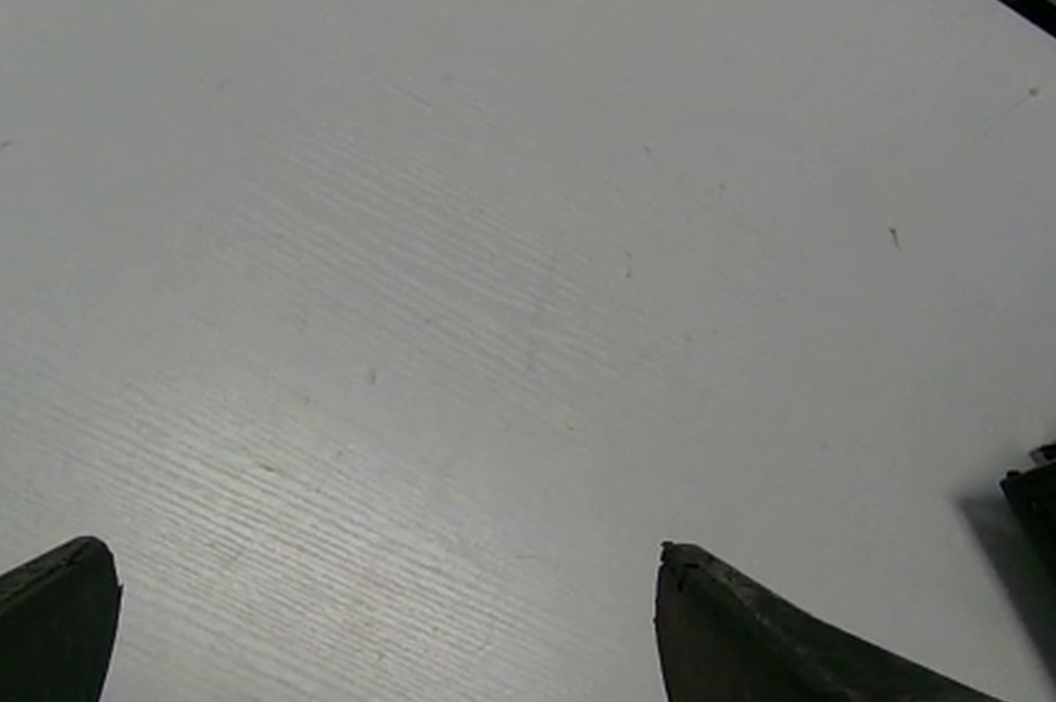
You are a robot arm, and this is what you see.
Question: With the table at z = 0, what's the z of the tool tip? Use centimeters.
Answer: 18.7 cm

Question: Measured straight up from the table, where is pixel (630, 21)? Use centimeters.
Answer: 0.0 cm

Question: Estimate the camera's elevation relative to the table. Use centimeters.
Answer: 33.3 cm

